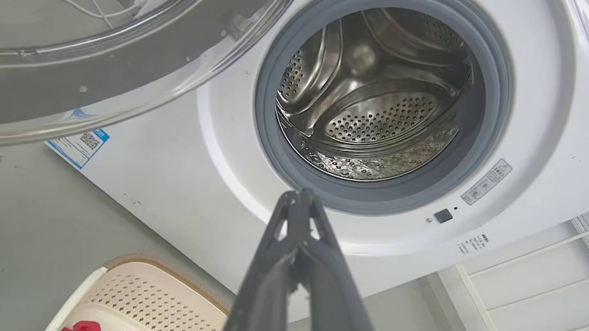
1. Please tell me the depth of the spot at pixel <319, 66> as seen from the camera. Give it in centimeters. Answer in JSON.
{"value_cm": 78.6}
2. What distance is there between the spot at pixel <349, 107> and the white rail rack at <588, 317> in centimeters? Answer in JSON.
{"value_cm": 163.2}
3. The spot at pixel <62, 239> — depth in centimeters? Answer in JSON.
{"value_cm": 50.6}
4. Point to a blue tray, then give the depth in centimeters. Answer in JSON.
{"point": null, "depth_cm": null}
